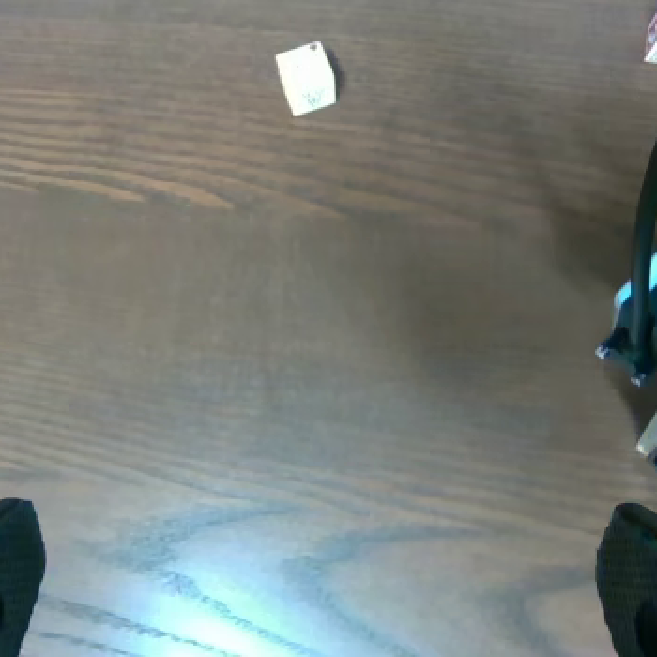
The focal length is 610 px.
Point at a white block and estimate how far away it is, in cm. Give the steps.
Pixel: (303, 64)
Endpoints: (297, 47), (317, 108)
Size in the image = sqrt((317 - 297)**2 + (108 - 47)**2) = 64 px
True size ~ 3.9 cm
Distance from the camera = focal length * true size / size in the image = 610 * 3.9 / 64 = 37.2 cm
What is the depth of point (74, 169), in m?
0.416
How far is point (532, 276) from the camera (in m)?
0.375
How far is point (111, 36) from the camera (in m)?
0.443
